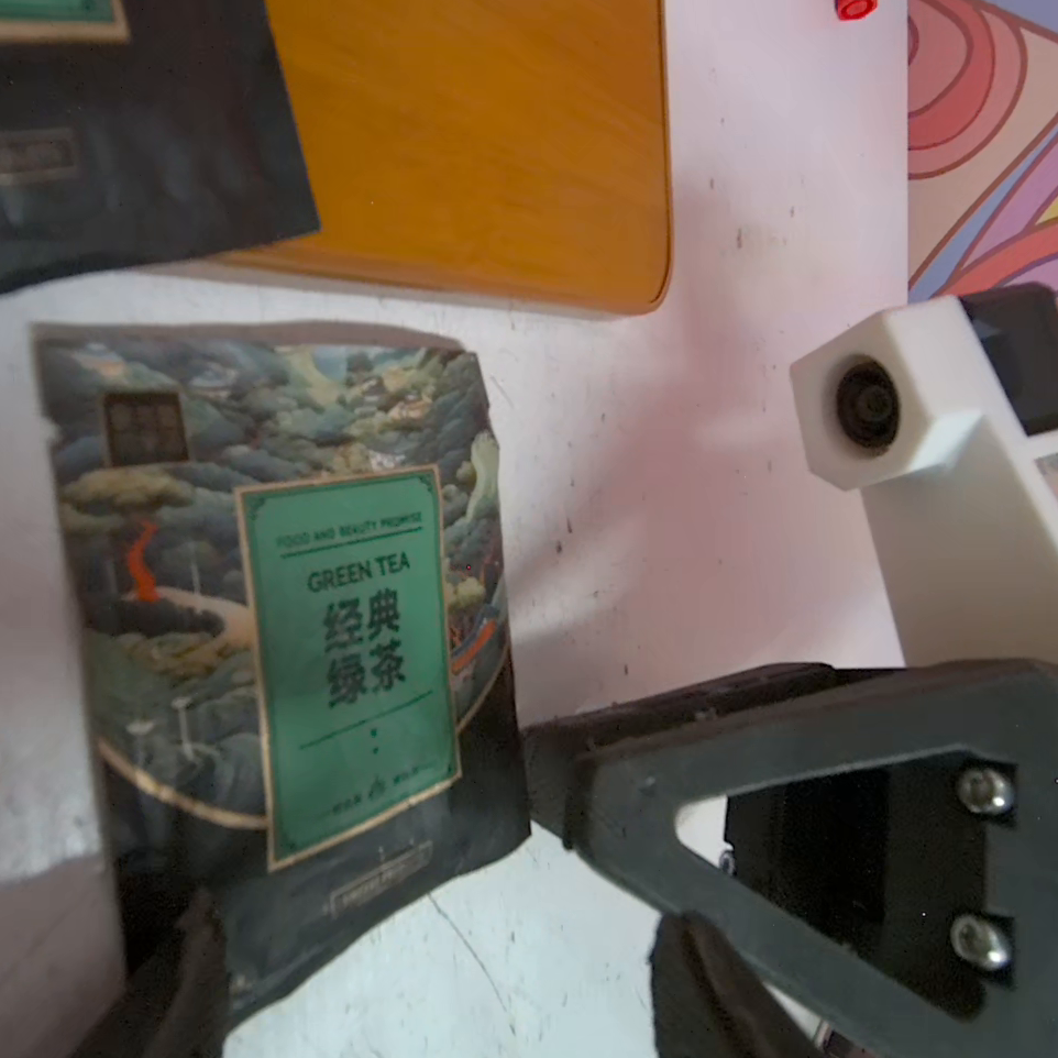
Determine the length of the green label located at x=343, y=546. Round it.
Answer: 0.05 m
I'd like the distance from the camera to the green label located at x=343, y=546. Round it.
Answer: 0.11 m
